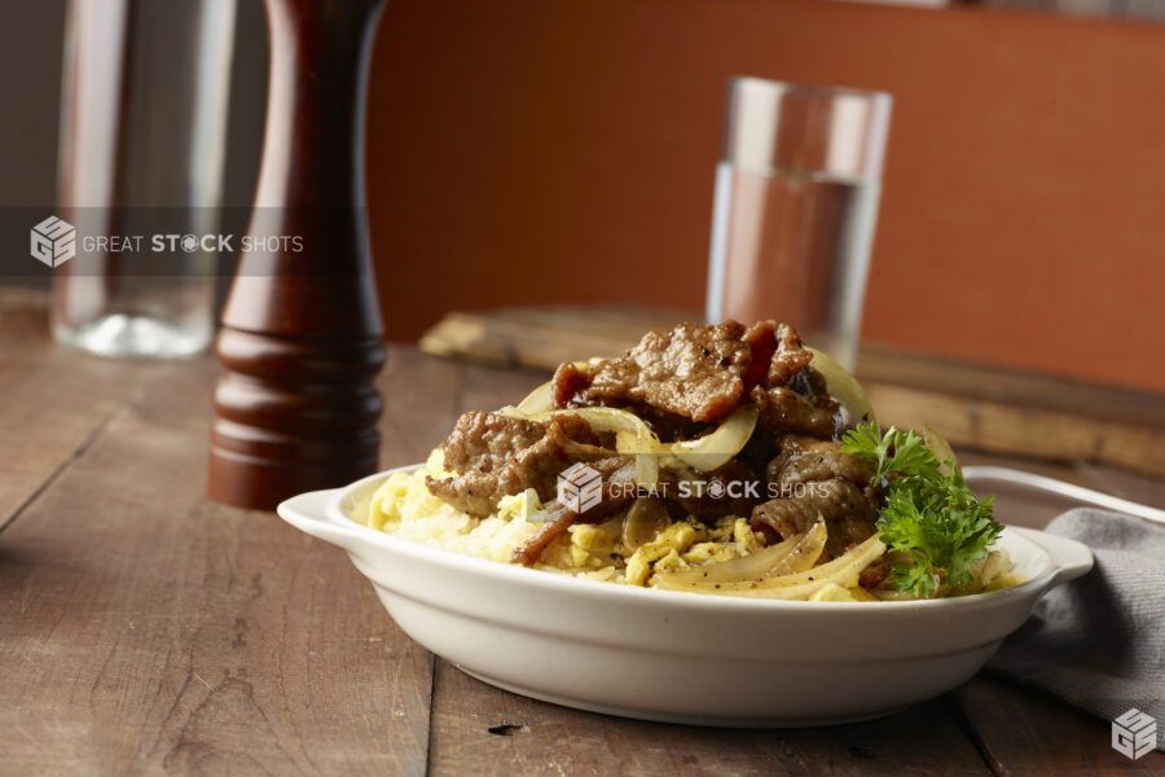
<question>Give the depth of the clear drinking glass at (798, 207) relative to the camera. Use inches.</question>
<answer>It's roughly 43 inches from the lens.</answer>
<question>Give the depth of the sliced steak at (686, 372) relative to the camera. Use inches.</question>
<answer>It's roughly 28 inches from the lens.</answer>
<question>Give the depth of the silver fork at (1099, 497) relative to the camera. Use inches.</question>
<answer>It's roughly 40 inches from the lens.</answer>
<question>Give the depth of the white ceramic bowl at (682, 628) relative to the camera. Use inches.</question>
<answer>It's roughly 26 inches from the lens.</answer>
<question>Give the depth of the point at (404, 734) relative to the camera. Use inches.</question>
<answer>It's roughly 26 inches from the lens.</answer>
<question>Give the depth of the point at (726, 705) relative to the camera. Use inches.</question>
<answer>It's roughly 27 inches from the lens.</answer>
